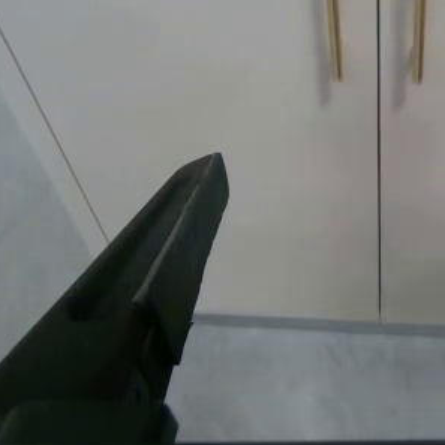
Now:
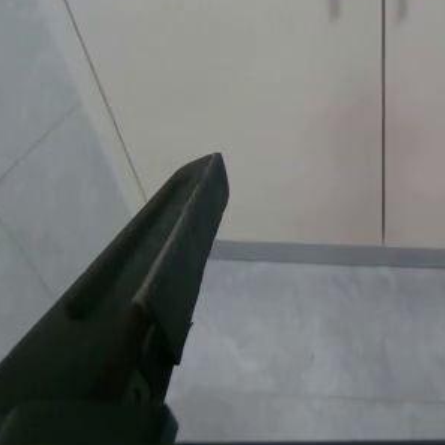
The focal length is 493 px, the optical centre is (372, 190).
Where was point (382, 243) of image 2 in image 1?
[378, 319]
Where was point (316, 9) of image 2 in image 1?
[304, 96]
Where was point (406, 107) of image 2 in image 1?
[404, 191]
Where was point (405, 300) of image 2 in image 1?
[403, 372]
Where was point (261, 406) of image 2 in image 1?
out of view
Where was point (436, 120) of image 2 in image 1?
[437, 204]
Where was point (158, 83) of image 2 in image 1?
[132, 166]
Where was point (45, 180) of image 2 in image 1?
[8, 279]
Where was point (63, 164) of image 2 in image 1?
[29, 256]
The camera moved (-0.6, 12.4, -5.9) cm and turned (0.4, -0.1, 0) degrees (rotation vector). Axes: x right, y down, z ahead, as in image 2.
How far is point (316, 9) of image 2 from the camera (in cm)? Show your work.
In image 1: (304, 96)
Lens distortion: small
With the camera's turn undone = (304, 96) rotated by (-0.4, 0.1, 0) degrees = (305, 100)
Parallax in y = 100 − 9 = 91 px
Pixels from centre = 100 − 190 = -90 px
Depth = (focal length × move down − pixels from centre × move ahead) ÷ parallax = (493 × 12.4 − (-90) × (-5.9)) ÷ 91 = (6113.2 − 531) ÷ 91 = 5582.2 ÷ 91 = 61.3 cm
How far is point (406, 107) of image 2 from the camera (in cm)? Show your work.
In image 1: (404, 191)
Lens distortion: small
With the camera's turn undone = (404, 191) rotated by (-0.4, 0.1, 0) degrees = (405, 194)
Parallax in y = 194 − 107 = 87 px
Pixels from centre = 194 − 190 = 4 px
Depth = (focal length × move down − pixels from centre × move ahead) ÷ parallax = (493 × 12.4 − 4 × (-5.9)) ÷ 87 = (6113.2 − (-23.6)) ÷ 87 = 6136.8 ÷ 87 = 70.5 cm
